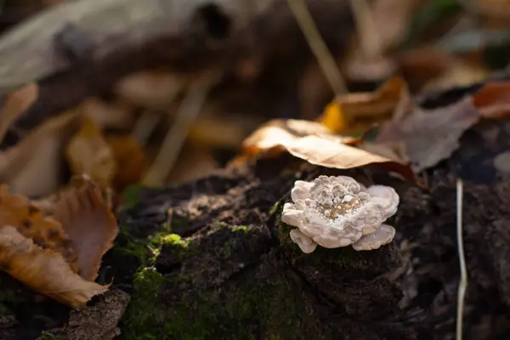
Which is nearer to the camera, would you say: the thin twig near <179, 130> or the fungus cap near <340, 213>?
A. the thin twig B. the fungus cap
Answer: B. the fungus cap
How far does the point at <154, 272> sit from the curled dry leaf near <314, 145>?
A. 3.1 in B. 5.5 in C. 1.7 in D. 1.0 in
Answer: A. 3.1 in
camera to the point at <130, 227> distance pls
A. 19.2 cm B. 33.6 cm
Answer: B. 33.6 cm
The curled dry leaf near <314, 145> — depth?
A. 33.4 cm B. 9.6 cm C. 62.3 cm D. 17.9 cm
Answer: A. 33.4 cm
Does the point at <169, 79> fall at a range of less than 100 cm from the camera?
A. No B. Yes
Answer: B. Yes
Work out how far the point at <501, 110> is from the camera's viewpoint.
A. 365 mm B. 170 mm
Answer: A. 365 mm
